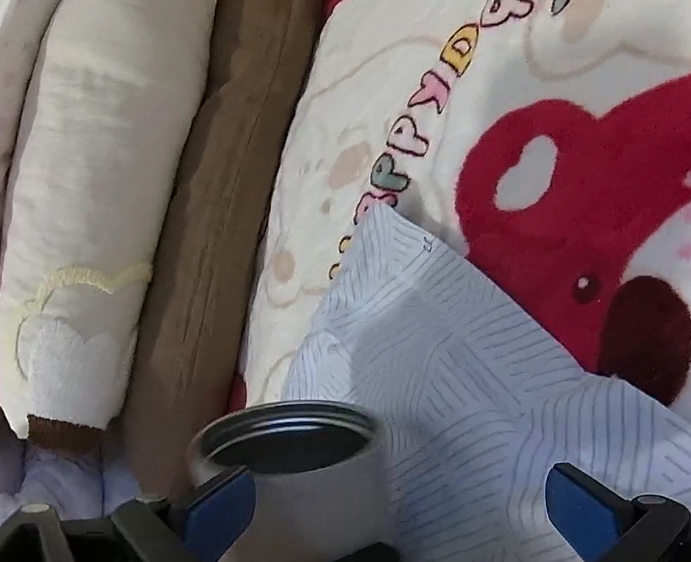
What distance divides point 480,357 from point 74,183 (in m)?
0.363

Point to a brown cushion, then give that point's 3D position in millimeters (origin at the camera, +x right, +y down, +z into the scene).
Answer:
(233, 181), at (-100, -90, 459)

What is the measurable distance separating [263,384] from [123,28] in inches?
13.14

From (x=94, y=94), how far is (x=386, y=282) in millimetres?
303

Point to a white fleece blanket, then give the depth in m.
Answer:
(609, 3), 0.195 m

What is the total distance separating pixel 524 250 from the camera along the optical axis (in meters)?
0.223

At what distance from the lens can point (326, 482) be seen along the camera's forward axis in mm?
158

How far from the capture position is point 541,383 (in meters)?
0.190

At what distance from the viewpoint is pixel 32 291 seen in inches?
16.13

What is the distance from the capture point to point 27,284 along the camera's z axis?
0.410m

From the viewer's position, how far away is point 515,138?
9.36 inches

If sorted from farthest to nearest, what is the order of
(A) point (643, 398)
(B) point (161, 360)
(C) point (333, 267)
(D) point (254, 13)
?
1. (B) point (161, 360)
2. (D) point (254, 13)
3. (C) point (333, 267)
4. (A) point (643, 398)

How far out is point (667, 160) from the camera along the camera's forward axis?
164 millimetres

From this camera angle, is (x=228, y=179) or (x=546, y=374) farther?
(x=228, y=179)

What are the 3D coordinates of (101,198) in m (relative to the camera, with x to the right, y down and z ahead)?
(-0.208, -0.075, 0.412)

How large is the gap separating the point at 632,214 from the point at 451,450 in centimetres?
11.7

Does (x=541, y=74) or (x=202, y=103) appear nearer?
(x=541, y=74)

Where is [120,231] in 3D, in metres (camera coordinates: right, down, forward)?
(-0.196, -0.047, 0.430)

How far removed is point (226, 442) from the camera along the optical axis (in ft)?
0.629
